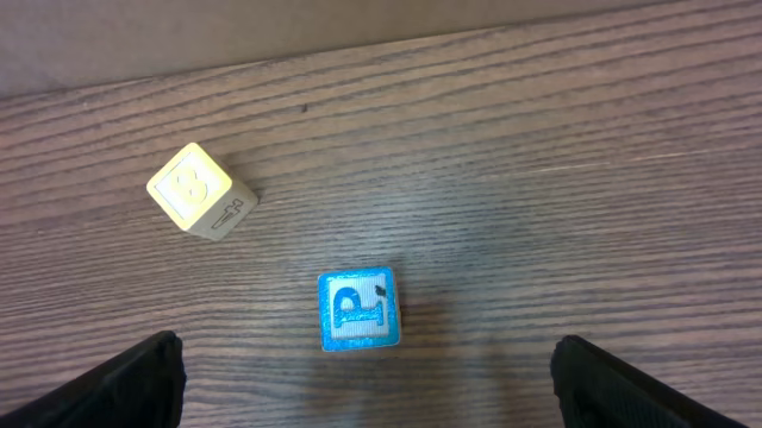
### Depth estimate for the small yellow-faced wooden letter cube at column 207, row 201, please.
16.6 cm

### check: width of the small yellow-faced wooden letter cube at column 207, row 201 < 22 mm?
no

